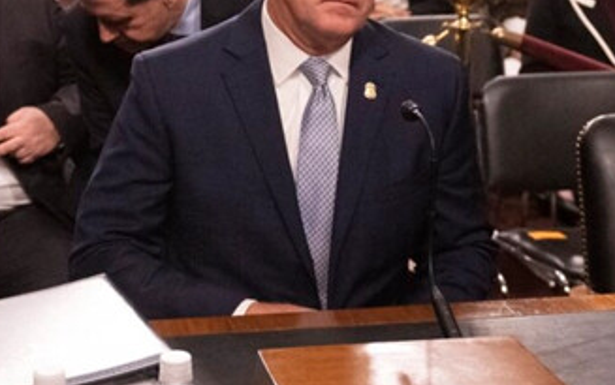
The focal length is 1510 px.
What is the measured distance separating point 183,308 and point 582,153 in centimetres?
67

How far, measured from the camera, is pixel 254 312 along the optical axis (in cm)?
198

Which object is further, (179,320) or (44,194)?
(44,194)

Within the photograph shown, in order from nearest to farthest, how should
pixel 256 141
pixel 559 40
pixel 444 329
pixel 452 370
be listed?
pixel 452 370
pixel 444 329
pixel 256 141
pixel 559 40

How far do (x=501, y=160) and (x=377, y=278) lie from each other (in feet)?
4.11

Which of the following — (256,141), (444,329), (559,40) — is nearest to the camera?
(444,329)

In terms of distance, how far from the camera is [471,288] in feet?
7.48

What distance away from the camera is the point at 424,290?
7.86 ft

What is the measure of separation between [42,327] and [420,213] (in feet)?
2.53

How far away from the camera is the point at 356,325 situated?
1860mm

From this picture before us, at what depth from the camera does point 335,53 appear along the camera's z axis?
91.2 inches

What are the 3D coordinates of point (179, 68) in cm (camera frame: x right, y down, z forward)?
(-19, -19, 229)

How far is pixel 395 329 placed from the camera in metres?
1.84

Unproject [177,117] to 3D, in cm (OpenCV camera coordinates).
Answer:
(-19, -11, 226)

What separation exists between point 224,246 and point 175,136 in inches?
7.1

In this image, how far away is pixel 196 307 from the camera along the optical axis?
2127 mm

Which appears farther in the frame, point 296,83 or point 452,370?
point 296,83

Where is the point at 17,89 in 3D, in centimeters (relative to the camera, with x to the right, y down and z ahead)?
(-64, -23, 342)

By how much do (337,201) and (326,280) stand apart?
0.40 feet

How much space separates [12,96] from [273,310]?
1582 millimetres

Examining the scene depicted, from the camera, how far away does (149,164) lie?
2.27 m

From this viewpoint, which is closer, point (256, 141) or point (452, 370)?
point (452, 370)

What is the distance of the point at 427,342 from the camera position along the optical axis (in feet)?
4.90
